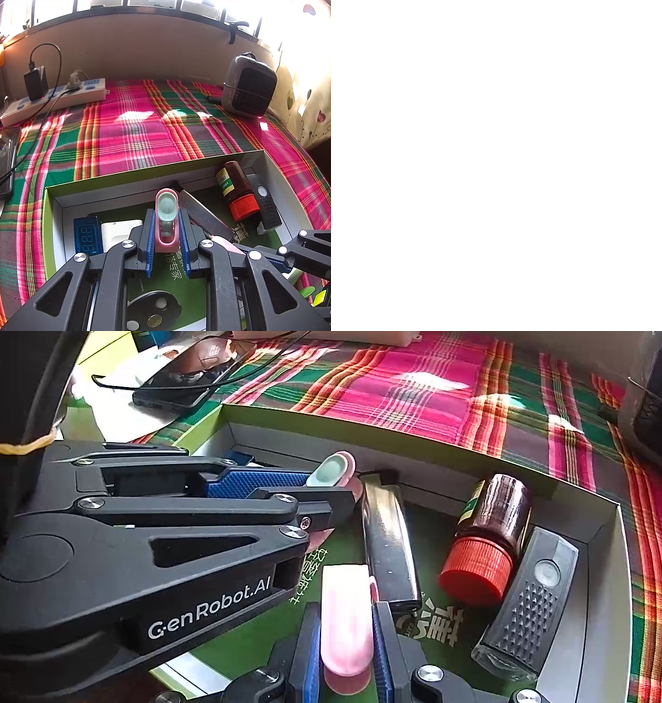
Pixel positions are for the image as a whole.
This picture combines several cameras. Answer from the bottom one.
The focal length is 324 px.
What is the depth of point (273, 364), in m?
0.305
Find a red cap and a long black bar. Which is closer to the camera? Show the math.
Red cap: at (477, 570), depth ≈ 11.0 cm
Long black bar: at (390, 537), depth ≈ 14.3 cm
Comparison: 11.0 < 14.3
Closer: red cap
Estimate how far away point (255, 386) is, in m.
0.273
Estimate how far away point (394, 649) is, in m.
0.088
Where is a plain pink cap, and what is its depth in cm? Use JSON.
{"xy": [346, 599], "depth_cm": 11.4}
